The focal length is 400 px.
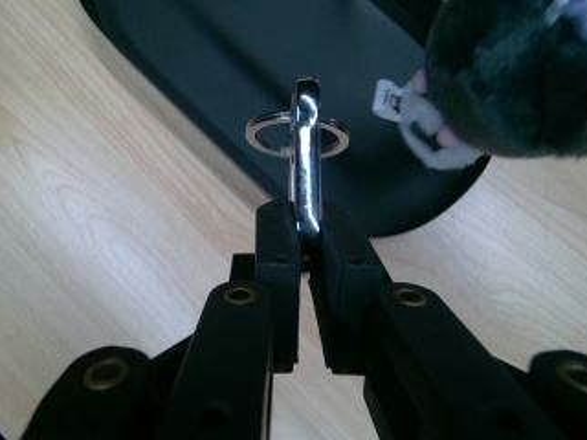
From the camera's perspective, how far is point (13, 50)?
0.261 metres

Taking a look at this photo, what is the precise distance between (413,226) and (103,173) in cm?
20.4

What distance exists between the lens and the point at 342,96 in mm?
261

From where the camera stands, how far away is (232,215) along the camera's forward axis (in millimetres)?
256

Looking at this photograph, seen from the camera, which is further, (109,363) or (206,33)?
(206,33)

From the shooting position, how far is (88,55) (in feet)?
0.858

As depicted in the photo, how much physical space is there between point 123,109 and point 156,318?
0.460ft

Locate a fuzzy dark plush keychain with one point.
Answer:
(523, 83)

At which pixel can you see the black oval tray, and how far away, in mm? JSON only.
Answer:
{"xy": [248, 55], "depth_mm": 262}

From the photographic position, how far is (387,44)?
0.264m

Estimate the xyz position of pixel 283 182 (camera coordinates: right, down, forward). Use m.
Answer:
(-0.007, -0.024, 0.257)

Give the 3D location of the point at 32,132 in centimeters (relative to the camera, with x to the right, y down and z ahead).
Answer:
(-17.7, -5.9, 25.7)

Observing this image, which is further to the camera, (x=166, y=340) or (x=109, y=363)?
(x=166, y=340)

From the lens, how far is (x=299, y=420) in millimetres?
248

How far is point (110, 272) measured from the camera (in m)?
0.251

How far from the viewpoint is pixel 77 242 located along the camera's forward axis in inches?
9.92

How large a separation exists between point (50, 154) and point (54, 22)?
9.3cm

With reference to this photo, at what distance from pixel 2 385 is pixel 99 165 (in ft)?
0.511
